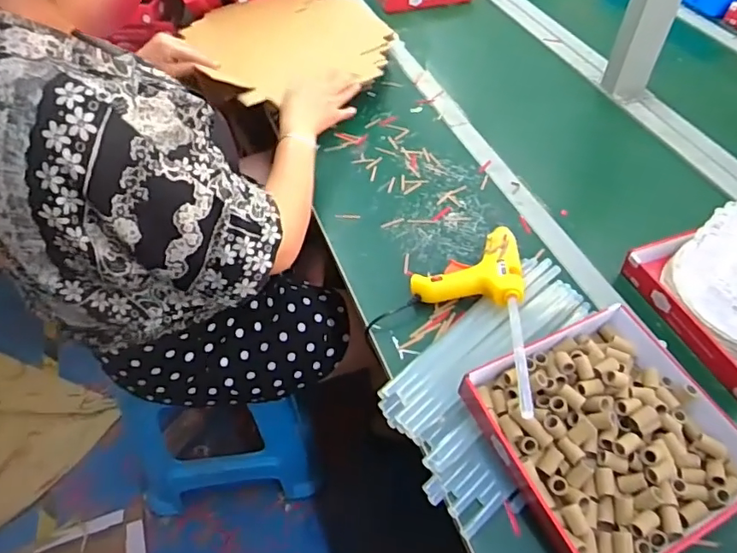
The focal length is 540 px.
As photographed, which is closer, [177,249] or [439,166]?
[177,249]

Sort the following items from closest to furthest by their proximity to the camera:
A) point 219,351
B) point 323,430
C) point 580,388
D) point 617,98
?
point 580,388 < point 219,351 < point 617,98 < point 323,430

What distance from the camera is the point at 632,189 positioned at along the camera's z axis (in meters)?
0.987

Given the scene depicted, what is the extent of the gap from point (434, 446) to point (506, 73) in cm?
102.3

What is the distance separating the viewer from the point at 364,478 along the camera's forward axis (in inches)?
44.63

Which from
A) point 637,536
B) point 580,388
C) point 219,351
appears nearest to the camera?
point 637,536

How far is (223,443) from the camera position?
52.63 inches

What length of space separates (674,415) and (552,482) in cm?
15.8

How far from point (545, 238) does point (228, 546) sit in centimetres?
91.1

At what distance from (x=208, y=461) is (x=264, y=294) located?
484mm

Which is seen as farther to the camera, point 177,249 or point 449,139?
point 449,139

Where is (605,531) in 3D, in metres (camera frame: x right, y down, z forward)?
(0.229, 0.246, 0.507)

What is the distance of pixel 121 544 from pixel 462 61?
1.404m

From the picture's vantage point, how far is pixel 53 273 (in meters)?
0.584

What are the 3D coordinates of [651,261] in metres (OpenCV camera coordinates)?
(0.396, -0.021, 0.747)

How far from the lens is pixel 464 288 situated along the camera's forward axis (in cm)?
69.1

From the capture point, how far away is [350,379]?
3.836 feet

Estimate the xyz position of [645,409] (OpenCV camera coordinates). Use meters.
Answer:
(0.288, 0.139, 0.550)

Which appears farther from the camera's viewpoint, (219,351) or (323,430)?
(323,430)

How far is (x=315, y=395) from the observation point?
1.245 meters

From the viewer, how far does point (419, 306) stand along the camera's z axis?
720 millimetres

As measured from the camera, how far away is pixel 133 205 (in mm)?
536

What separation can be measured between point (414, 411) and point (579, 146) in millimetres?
791
